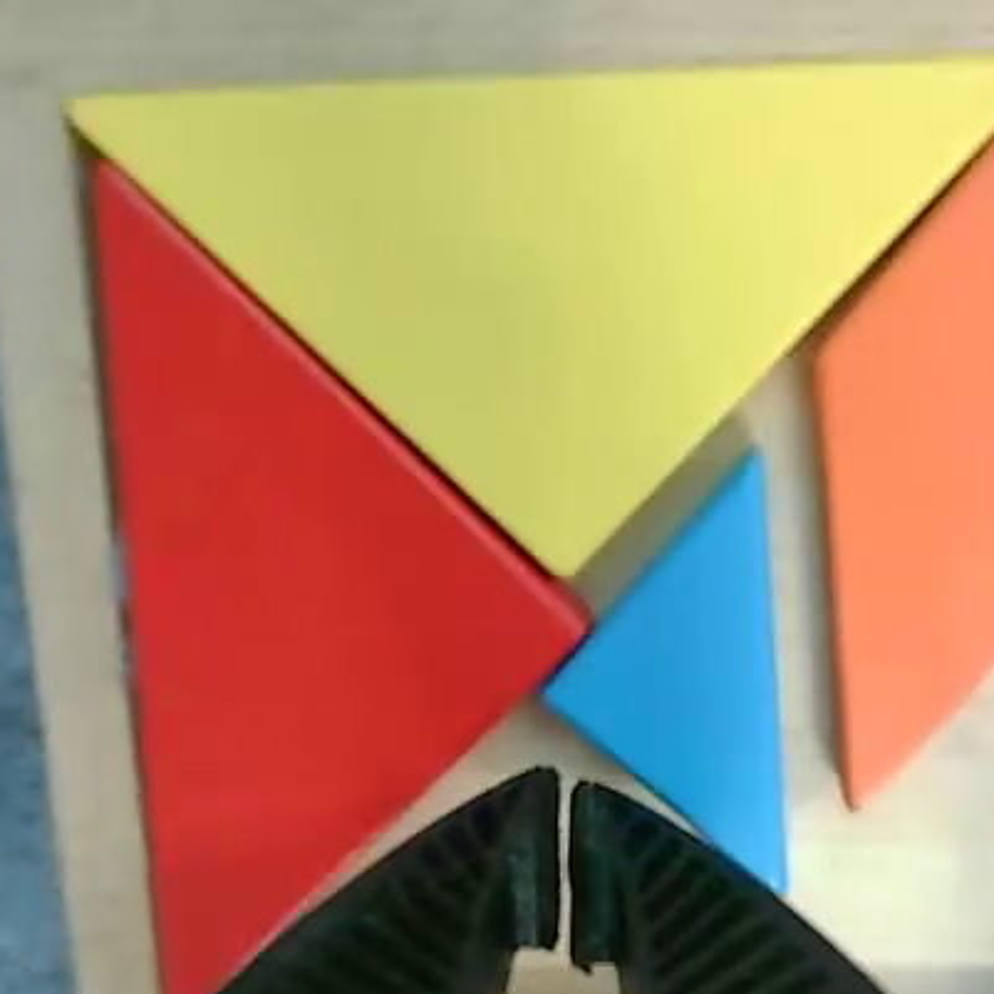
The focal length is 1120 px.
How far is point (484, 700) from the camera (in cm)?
11.8
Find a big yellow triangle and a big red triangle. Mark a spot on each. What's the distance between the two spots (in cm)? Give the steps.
Big yellow triangle: pixel (568, 271), depth ≈ 10.9 cm
Big red triangle: pixel (293, 670), depth ≈ 11.9 cm
Gap across the image ≈ 5.0 cm
Depth gap = 11.9 − 10.9 = 1.0 cm
Straight-line distance = √(gap across the image² + depth gap²) = √(5.0² + 1.0²) = 5.1 cm
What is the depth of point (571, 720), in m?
0.118
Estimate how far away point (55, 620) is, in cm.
12.2
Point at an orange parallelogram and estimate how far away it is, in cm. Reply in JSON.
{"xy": [950, 447], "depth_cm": 11.1}
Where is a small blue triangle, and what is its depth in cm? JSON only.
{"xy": [692, 685], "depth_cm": 11.7}
